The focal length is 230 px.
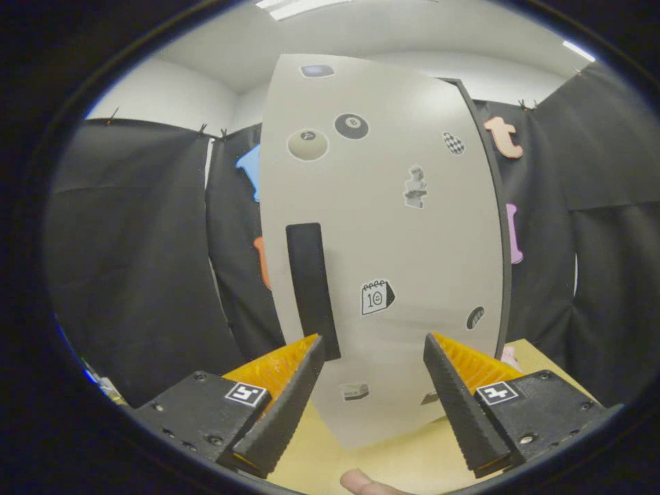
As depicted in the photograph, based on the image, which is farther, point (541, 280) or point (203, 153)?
point (203, 153)

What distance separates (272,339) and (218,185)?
3.056 feet

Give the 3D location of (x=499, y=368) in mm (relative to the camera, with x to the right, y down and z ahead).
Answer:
(87, 74, 77)

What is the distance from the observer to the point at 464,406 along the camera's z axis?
60 millimetres

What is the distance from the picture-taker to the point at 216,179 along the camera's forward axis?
3.442 feet

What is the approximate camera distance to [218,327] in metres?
0.977

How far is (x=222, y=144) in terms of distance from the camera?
1074 millimetres

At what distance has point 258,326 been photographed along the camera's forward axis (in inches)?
40.19

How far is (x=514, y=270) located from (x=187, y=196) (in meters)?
1.604

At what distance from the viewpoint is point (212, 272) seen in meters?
1.048

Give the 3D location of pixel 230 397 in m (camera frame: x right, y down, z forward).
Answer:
(-0.047, 0.071, 0.068)

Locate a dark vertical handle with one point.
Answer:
[312, 289]

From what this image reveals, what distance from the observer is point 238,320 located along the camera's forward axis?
3.420 feet

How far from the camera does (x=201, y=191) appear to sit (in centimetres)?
100.8

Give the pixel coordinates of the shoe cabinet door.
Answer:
[397,227]

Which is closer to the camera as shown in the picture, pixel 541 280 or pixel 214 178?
pixel 541 280

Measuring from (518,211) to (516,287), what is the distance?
40.8 centimetres

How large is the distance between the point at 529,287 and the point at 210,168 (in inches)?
69.62

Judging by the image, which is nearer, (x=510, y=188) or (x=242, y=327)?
(x=510, y=188)
